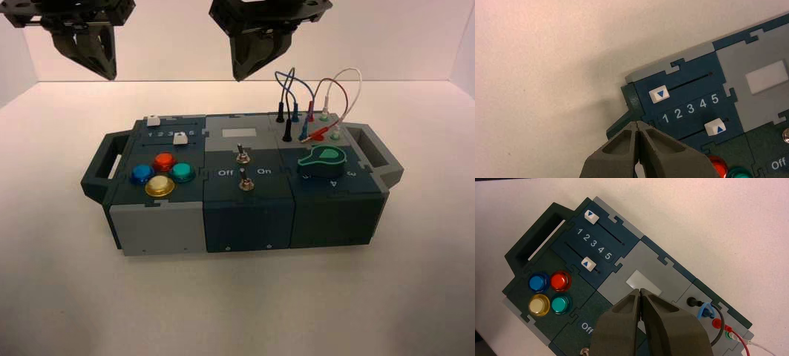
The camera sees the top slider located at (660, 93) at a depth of 21 centimetres.
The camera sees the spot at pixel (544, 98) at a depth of 30 centimetres.
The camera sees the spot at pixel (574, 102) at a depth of 30 centimetres.
